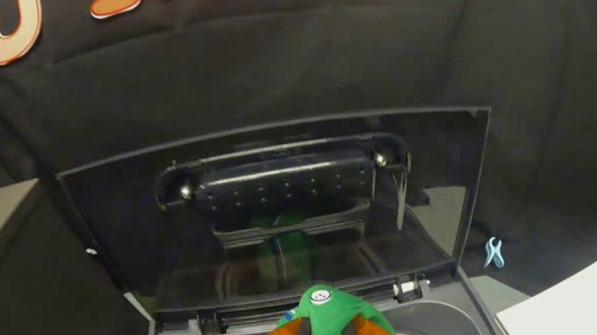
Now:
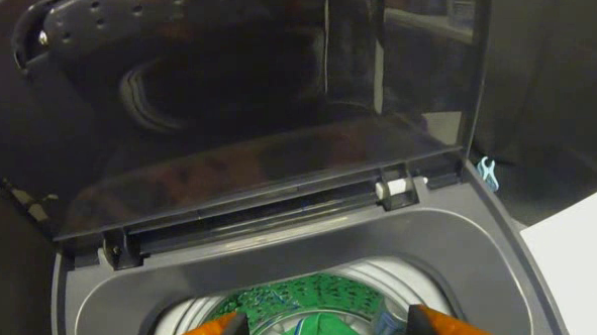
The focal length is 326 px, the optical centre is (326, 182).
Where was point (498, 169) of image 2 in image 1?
[504, 246]
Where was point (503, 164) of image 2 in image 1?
[509, 242]
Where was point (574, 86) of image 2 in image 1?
[574, 166]
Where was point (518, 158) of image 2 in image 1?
[522, 236]
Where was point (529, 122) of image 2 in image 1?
[531, 202]
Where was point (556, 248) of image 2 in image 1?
[526, 326]
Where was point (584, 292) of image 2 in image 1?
out of view
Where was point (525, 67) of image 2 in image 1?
[529, 153]
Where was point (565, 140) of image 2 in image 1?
[564, 216]
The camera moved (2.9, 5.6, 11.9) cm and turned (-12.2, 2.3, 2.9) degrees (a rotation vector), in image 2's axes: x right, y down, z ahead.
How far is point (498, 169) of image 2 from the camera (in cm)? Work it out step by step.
Same point in image 1: (504, 246)
Lens distortion: too large to triangulate
Depth ≈ 102.4 cm
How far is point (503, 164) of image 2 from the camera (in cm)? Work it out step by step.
Same point in image 1: (509, 242)
Lens distortion: too large to triangulate
Depth ≈ 100.6 cm
